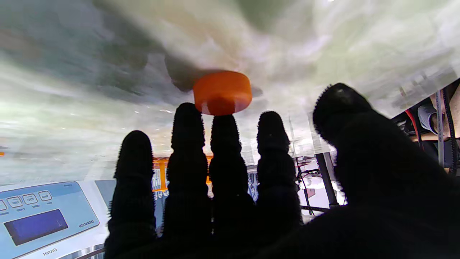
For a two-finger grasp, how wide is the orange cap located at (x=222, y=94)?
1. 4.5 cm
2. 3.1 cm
2. 3.1 cm
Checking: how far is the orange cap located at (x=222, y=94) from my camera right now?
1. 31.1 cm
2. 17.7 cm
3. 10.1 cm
3. 10.1 cm
